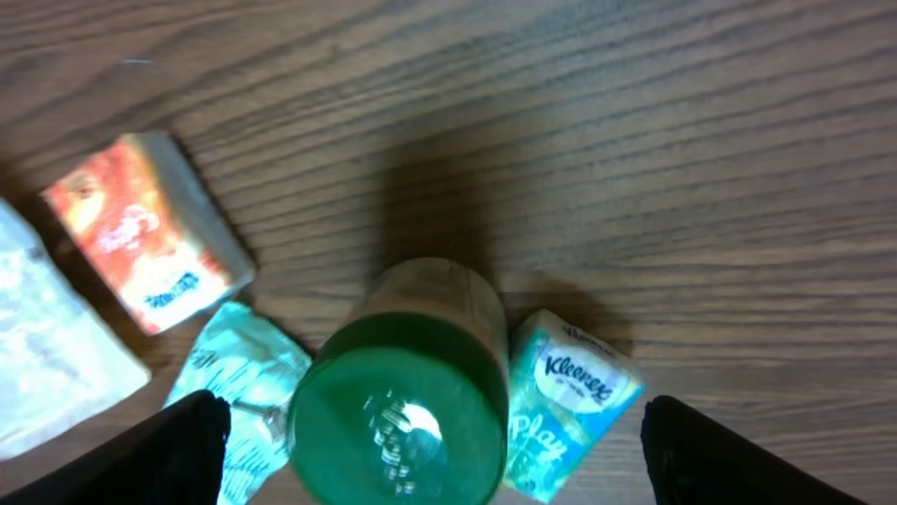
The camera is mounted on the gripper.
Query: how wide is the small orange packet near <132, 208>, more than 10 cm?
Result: no
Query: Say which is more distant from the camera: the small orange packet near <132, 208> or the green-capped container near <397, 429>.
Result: The more distant is the small orange packet.
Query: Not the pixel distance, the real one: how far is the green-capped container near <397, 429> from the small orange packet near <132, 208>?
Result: It comes to 14.1 cm.
